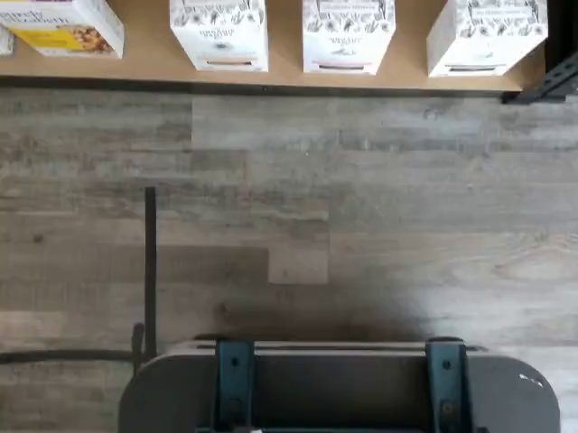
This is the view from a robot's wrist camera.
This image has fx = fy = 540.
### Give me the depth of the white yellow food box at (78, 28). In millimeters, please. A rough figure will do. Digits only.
777

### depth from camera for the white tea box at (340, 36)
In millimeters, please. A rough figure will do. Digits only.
728

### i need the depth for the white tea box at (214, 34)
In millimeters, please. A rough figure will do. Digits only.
746

